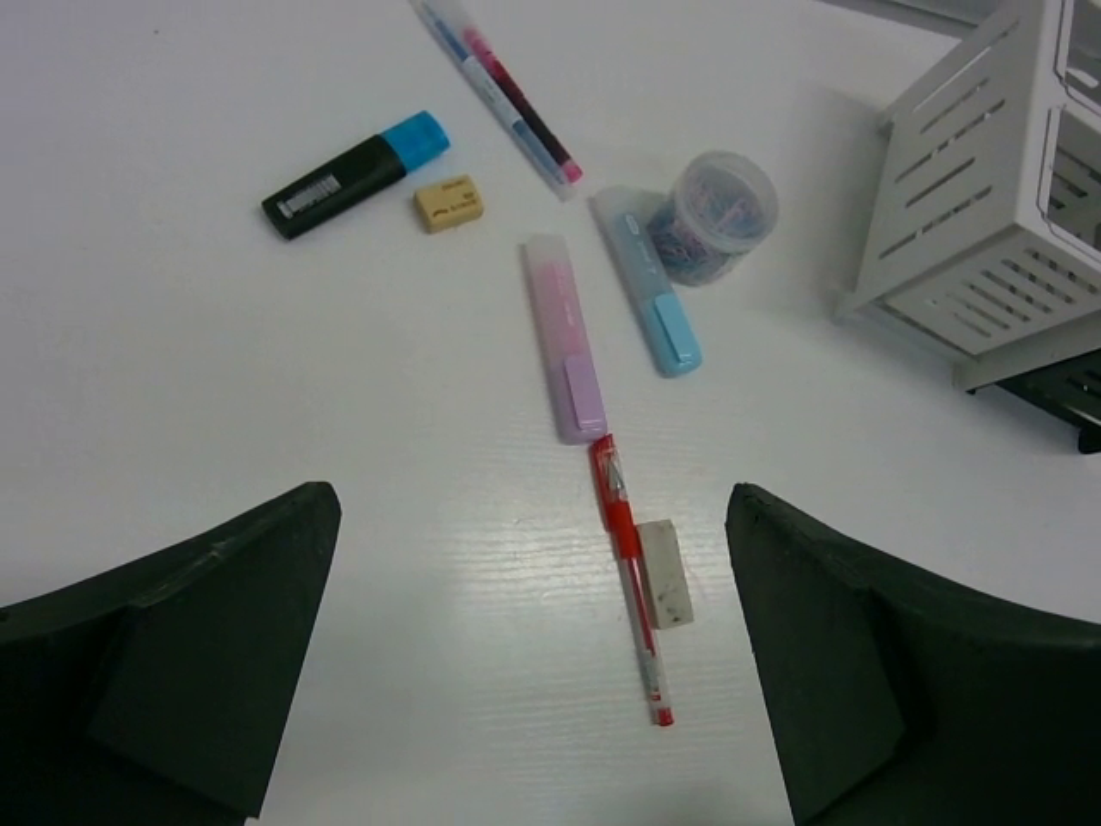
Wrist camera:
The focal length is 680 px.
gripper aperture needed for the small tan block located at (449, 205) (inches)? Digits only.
1.3
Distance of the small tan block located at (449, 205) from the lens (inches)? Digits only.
14.2
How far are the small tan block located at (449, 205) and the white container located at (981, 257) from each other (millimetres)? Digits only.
278
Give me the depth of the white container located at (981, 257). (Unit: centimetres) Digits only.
34.0
